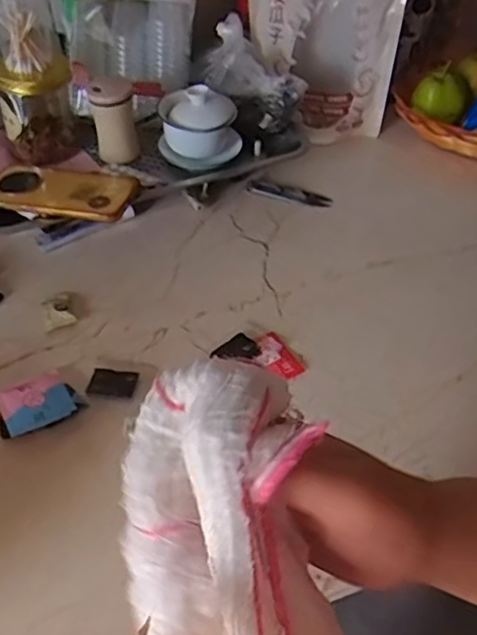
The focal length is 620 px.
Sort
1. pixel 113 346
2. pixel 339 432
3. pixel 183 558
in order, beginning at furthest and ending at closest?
pixel 113 346, pixel 339 432, pixel 183 558

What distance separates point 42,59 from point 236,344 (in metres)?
0.38

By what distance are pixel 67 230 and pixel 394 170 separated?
0.43m

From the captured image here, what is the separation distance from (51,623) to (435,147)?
71.6 cm

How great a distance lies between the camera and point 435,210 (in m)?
0.74

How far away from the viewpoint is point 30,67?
0.67 metres

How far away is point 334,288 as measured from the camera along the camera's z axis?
0.65 meters

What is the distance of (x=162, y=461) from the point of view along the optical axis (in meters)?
0.23

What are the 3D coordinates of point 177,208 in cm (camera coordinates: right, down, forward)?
(-7.4, -13.0, 74.6)

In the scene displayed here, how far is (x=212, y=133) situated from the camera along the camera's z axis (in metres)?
0.68

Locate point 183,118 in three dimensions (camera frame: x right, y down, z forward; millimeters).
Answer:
(-61, -218, 688)

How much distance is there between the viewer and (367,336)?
588mm

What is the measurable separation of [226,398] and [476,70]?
768 millimetres

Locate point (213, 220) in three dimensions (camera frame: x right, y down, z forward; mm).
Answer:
(-30, -114, 738)

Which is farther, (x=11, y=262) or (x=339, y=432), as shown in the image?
(x=11, y=262)

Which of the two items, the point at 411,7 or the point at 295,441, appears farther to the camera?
the point at 411,7

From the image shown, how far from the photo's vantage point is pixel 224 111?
0.70 metres

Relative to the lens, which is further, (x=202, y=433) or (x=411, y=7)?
(x=411, y=7)

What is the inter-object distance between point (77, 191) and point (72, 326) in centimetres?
14.6

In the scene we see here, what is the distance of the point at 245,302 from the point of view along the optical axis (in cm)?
64.4

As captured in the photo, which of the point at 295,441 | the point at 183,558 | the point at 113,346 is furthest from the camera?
the point at 113,346

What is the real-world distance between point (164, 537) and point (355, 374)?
14.37 inches

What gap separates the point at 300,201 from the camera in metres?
0.77
